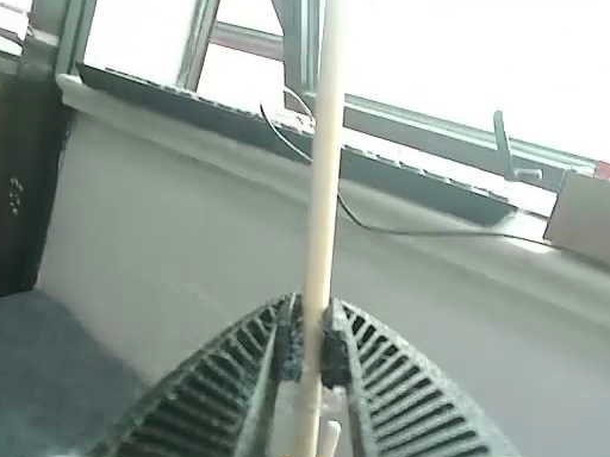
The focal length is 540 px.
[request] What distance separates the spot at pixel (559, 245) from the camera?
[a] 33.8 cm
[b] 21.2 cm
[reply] [a] 33.8 cm
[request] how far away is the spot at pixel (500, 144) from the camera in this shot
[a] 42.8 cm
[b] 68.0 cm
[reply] [b] 68.0 cm
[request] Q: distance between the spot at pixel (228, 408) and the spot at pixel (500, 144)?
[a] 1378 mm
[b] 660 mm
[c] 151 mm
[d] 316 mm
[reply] [b] 660 mm
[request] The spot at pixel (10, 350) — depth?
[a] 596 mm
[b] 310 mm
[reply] [a] 596 mm
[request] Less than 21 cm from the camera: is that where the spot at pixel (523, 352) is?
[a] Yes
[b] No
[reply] [b] No
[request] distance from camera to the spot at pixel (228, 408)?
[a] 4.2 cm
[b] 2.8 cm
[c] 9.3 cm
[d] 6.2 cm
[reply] [c] 9.3 cm
